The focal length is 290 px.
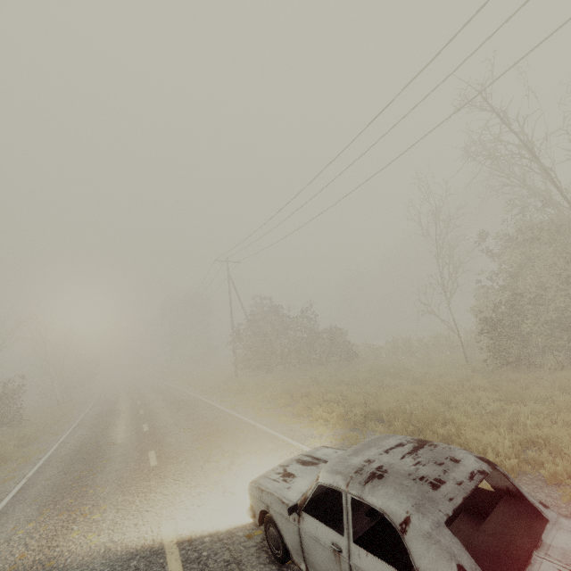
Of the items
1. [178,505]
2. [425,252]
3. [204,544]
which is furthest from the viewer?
[425,252]

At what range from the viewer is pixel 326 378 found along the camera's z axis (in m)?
18.6

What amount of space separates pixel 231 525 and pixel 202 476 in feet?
7.80

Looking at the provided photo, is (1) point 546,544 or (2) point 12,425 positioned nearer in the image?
(1) point 546,544

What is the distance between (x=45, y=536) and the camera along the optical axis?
5539mm

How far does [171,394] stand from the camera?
75.8 feet

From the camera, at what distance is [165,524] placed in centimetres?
516

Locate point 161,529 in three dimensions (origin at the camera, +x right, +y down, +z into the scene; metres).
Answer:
(-2.17, 4.29, 5.02)

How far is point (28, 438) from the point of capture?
15.5m

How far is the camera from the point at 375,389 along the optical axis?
13359mm

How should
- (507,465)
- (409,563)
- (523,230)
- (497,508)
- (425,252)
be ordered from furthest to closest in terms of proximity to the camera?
(425,252) > (523,230) > (507,465) > (409,563) > (497,508)

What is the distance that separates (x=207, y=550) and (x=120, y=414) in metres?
16.7

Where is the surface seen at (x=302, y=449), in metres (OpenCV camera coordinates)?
(0.45, 4.45, 7.77)

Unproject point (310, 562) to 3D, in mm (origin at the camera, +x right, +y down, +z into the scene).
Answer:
(275, 3106, 3201)

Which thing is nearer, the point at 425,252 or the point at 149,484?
the point at 149,484

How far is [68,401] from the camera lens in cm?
3116

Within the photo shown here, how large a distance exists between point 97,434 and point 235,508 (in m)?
11.7

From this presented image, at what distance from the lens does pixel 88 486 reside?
7.52 meters

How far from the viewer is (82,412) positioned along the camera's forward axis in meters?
23.3

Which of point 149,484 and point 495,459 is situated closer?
point 495,459

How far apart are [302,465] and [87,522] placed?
15.9 feet
